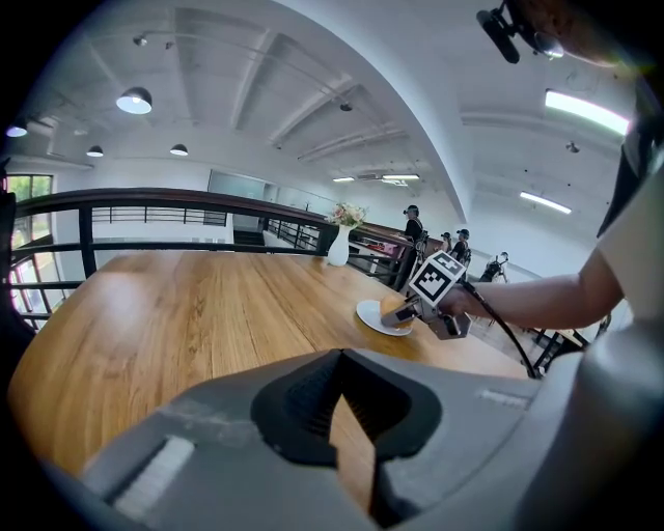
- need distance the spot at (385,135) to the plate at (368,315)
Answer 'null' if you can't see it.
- Around 4.33 m, point to point.
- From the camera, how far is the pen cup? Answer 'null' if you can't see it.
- null
